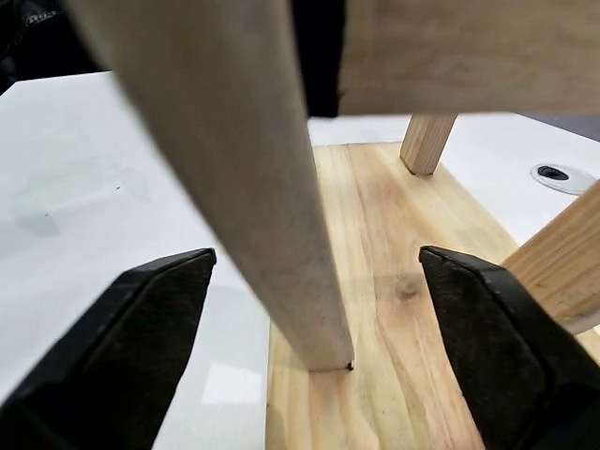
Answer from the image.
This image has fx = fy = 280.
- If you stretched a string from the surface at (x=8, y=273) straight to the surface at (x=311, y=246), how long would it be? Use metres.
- 0.243 metres.
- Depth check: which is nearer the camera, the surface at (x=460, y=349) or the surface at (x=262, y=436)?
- The surface at (x=460, y=349).
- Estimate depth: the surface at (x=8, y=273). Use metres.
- 0.192 metres.
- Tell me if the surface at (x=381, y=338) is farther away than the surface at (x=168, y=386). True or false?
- True.
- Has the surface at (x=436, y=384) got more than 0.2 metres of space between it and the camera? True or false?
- False.
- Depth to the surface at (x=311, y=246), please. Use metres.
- 0.065 metres.
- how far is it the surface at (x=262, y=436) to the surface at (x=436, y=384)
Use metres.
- 0.078 metres.
